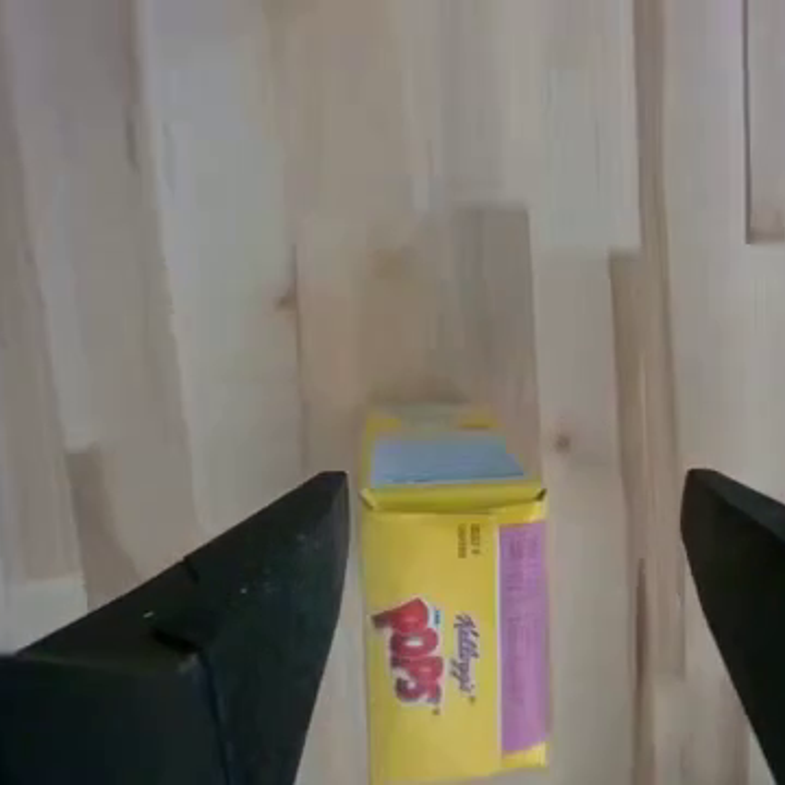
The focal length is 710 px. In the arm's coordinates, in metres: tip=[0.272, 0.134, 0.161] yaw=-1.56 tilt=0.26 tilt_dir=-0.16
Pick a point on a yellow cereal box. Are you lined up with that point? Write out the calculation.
Yellow cereal box: at (450, 493)
Where the gripper would land: (478, 389)
Offset right in the picture ≈ -0.013 m
Offset up in the picture ≈ -0.009 m
Picture right, in the arm's axes = (cos(yaw), sin(yaw)) = (cos(-1.56), sin(-1.56)) = (0.011, -1.000)
Picture up, in the arm's axes = (-sin(yaw), cos(yaw)) = (1.000, 0.011)
Move = offset right * picture right + offset up * picture up = -0.013 * (0.011, -1.000) + (-0.009) * (1.000, 0.011) = (-0.009, 0.013) m
Target = tip + move = (0.272, 0.134) + (-0.009, 0.013) = (0.263, 0.147) m
Distance to move = sqrt((-0.009)^2 + 0.013^2) = 0.016 m
Lined up (within 0.02 m)? 0.016 < 0.02, so yes
